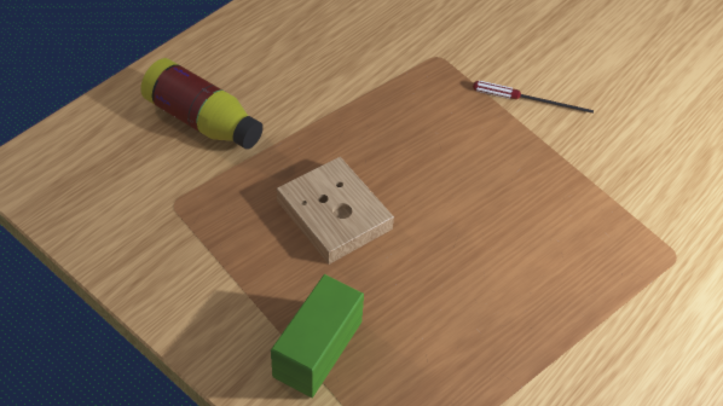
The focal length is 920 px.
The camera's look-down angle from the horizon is 52°.
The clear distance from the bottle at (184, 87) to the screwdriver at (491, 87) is 23.2 cm.
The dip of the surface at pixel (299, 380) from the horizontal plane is 90°.
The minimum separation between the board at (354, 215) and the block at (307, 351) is 4.2 cm.
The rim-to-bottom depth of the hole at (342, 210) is 0.7 cm.
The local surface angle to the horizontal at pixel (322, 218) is 0°.
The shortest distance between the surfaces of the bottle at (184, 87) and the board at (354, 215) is 6.0 cm.
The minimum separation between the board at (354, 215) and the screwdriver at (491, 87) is 18.0 cm.
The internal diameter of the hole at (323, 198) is 1.0 cm.
